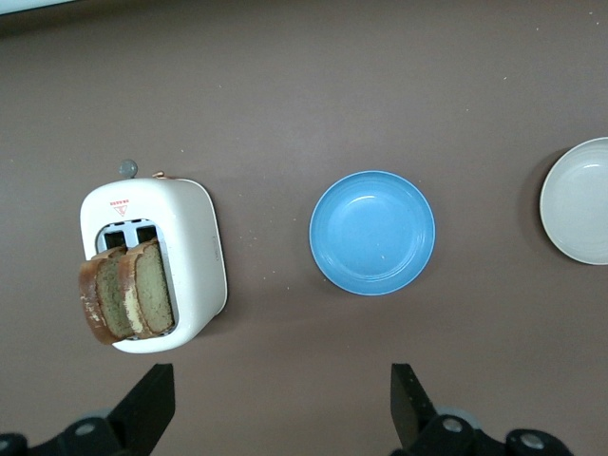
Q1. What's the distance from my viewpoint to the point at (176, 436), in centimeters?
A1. 65.5 cm

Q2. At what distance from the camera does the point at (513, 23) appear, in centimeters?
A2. 56.9 cm

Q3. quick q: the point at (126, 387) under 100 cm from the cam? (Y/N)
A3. Y

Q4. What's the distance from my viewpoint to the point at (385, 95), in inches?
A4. 23.0 in

